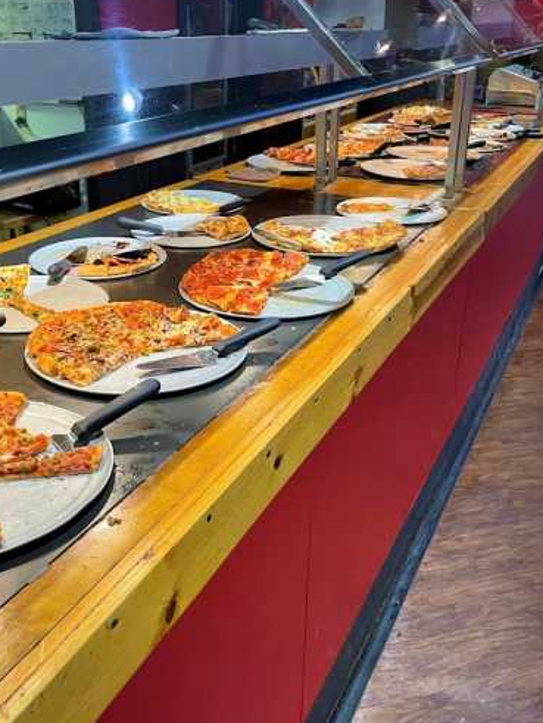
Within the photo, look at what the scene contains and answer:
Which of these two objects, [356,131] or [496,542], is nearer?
[496,542]

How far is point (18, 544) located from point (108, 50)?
0.77 meters

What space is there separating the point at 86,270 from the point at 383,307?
66cm

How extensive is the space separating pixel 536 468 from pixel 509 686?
1.07 metres

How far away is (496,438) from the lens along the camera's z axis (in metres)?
3.03

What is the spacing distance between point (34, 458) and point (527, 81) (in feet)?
14.3

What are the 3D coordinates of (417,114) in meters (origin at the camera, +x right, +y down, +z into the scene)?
(0.77, -1.30, 4.14)

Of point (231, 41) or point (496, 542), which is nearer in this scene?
point (231, 41)

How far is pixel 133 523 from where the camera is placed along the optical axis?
3.05 feet

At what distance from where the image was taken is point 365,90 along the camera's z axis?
1562 millimetres

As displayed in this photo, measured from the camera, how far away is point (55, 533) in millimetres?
878

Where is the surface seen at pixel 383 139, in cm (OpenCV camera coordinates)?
(49, -97, 343)

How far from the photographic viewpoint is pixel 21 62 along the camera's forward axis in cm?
100

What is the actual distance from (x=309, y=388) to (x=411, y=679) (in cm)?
102

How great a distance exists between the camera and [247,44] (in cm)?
162

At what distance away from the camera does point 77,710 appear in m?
0.76

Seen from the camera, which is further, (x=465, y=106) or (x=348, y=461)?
(x=465, y=106)

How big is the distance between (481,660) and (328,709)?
46cm

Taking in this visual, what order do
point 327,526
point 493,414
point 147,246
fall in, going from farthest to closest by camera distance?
point 493,414, point 147,246, point 327,526

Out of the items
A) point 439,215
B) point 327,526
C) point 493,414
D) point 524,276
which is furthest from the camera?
point 524,276

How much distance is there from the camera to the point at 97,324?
138 centimetres

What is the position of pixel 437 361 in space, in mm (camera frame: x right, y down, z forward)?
(500, 1, 2348)

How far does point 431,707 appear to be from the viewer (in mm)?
1846
